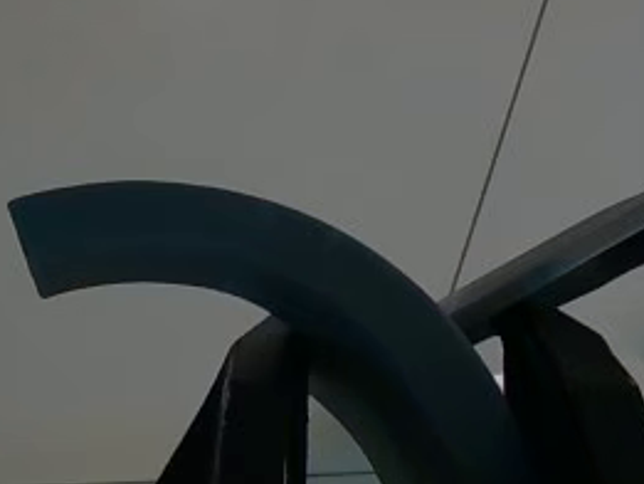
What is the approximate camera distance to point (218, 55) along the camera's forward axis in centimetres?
66.7

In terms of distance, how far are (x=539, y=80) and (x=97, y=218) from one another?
682 mm

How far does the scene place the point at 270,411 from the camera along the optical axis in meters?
0.085

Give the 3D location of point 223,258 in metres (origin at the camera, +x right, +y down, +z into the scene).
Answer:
(-0.009, 0.001, 0.091)

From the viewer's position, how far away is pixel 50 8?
62.5 centimetres

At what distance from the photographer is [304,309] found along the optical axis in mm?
92

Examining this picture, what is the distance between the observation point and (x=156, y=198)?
0.300ft

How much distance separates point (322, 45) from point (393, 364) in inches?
23.93

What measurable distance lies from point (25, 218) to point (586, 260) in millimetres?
58

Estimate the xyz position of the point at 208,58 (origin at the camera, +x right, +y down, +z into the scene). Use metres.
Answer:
(-0.076, -0.124, 0.667)

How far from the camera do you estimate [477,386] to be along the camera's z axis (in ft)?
0.296

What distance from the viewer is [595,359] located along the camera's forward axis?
9.1 cm

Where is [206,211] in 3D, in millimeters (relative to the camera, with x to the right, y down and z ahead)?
(-10, -3, 91)

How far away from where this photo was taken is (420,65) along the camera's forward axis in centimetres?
70.6

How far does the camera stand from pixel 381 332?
0.298ft

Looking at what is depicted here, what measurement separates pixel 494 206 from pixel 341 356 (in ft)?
2.263
